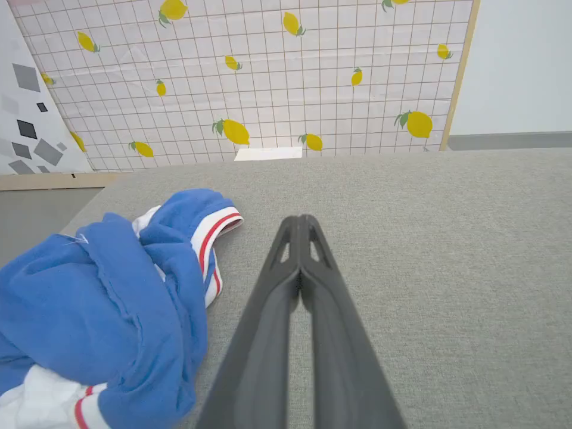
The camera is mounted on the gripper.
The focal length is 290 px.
Checking: how far is pixel x=61, y=67 from my camera right now? Roughly is fine. Tell me briefly. Answer: The photo places pixel x=61, y=67 at a depth of 0.82 metres.
Report the depth value at pixel x=190, y=61. Roughly is fine. Tell me briefly. Answer: The camera's distance to pixel x=190, y=61 comes out to 0.80 metres.
How far is pixel x=512, y=409 from where the picture was taken? Roughly is fine. Tell me briefly. Answer: The camera depth at pixel x=512, y=409 is 0.18 metres.
If you stretched a string from pixel x=559, y=323 straight to pixel x=405, y=222, how long would it be? Roughly is fine. Tell me briefly. Answer: Pixel x=559, y=323 and pixel x=405, y=222 sit about 0.14 metres from each other.
Distance from camera: which is greater, pixel x=405, y=222 or pixel x=559, y=323? Use a full sentence. Answer: Comparing pixel x=559, y=323 and pixel x=405, y=222, the more distant object is pixel x=405, y=222.
